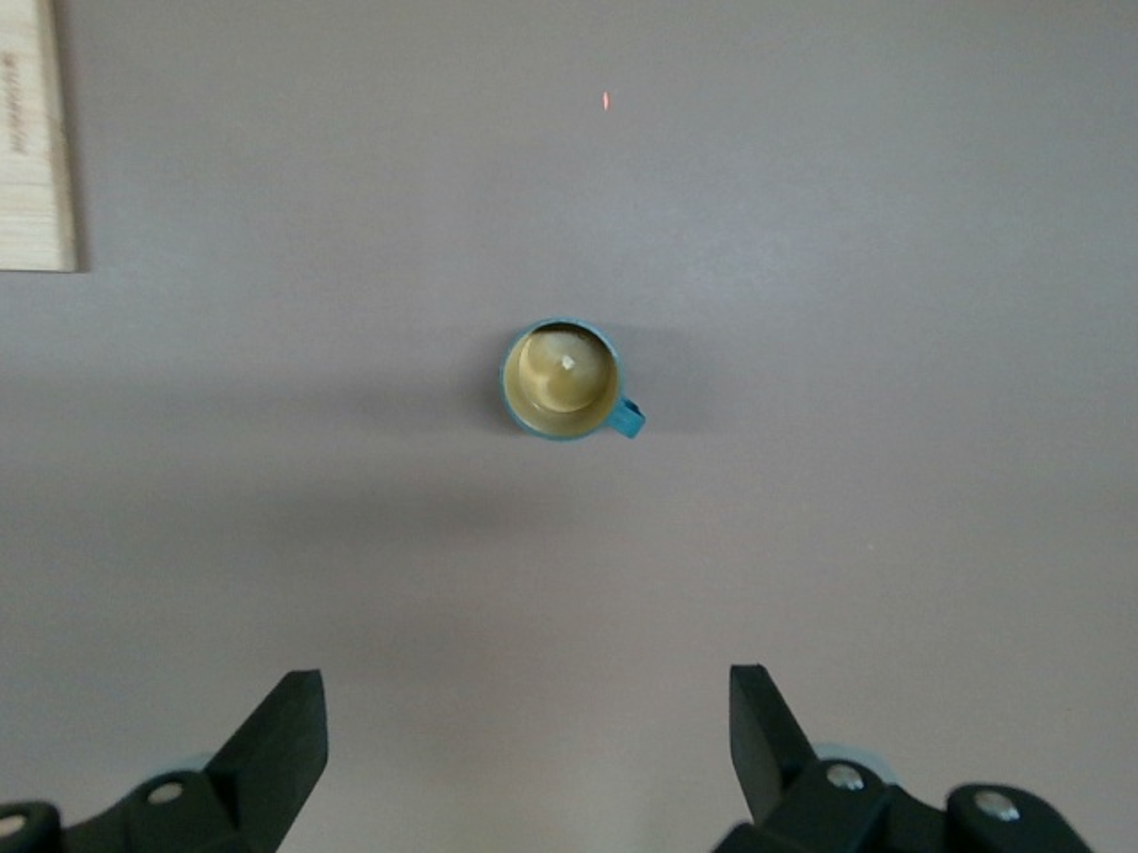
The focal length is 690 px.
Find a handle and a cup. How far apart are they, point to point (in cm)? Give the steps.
Handle: at (626, 418), depth ≈ 52.8 cm
Cup: at (559, 377), depth ≈ 54.8 cm
Gap across the image ≈ 6.2 cm
Depth gap = 54.8 - 52.8 = 2.0 cm
Straight-line distance = sqrt(gap across the image^2 + depth gap^2) = sqrt(6.2^2 + 2.0^2) = 6.5 cm
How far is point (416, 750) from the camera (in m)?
0.605
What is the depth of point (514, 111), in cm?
51.8
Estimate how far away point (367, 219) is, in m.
0.533
